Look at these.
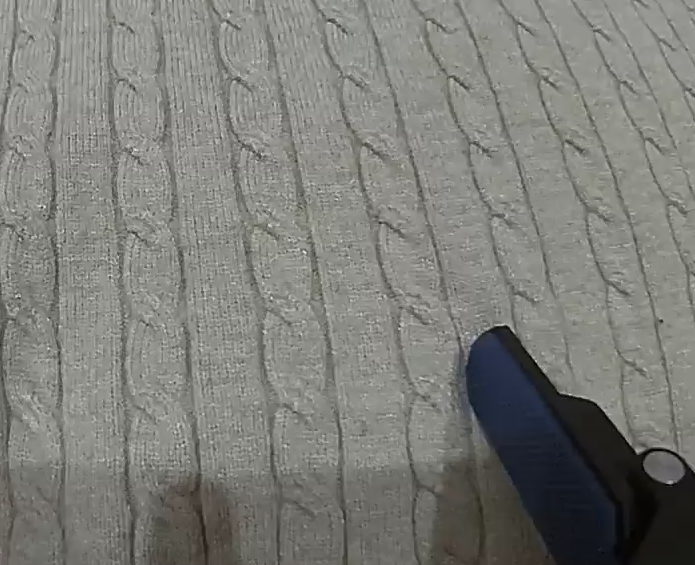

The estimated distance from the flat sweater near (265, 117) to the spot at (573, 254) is 7.5 cm.
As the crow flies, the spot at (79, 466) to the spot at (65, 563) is 1.9 cm.
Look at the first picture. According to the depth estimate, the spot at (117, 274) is 11.1 cm from the camera.
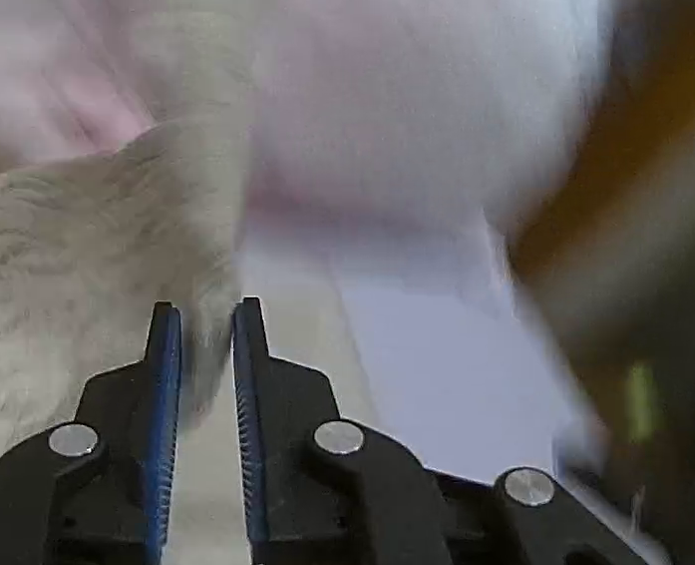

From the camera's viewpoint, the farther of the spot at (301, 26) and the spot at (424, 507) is the spot at (301, 26).
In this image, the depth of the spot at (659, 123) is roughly 154.4 cm.
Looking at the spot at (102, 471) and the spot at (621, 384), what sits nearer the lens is the spot at (102, 471).
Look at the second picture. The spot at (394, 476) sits 7.7 cm from the camera.
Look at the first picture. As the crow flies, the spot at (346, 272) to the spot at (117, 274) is 4.4 cm.
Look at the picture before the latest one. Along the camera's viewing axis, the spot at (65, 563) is 9.4 cm out.
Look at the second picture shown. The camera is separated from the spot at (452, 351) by 54.5 cm.
